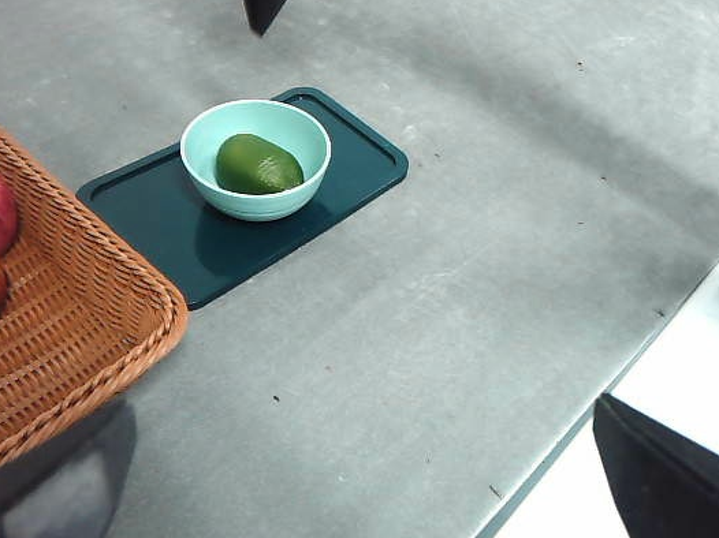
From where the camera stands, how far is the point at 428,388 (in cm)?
44.9

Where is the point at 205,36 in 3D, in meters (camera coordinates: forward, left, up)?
(0.709, 0.175, 0.265)

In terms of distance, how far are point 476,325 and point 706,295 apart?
0.696ft

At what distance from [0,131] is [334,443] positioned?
1.155 feet

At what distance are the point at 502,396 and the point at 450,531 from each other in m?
0.11

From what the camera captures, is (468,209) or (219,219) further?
(468,209)

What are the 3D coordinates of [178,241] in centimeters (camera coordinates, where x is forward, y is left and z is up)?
(51.3, 14.9, 2.3)

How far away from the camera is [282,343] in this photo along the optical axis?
46.3cm

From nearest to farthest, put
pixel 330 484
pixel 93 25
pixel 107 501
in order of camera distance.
pixel 107 501, pixel 330 484, pixel 93 25

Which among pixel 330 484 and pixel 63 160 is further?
pixel 63 160

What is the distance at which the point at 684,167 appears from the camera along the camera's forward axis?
2.080 feet

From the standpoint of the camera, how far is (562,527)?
1.313 ft

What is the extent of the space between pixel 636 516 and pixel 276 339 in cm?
37.6

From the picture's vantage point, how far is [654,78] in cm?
73.4

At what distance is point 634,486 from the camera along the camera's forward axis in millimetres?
104

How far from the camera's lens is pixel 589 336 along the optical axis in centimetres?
49.1

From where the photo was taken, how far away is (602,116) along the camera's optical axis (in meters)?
0.68

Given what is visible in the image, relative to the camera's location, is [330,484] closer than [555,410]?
Yes

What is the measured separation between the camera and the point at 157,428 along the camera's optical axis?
41.5cm

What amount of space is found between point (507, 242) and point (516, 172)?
0.10 m

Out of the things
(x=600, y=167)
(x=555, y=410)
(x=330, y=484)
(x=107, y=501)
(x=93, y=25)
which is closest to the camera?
(x=107, y=501)

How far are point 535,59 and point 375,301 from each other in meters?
0.42

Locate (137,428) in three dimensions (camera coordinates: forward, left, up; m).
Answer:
(0.414, 0.146, -0.105)
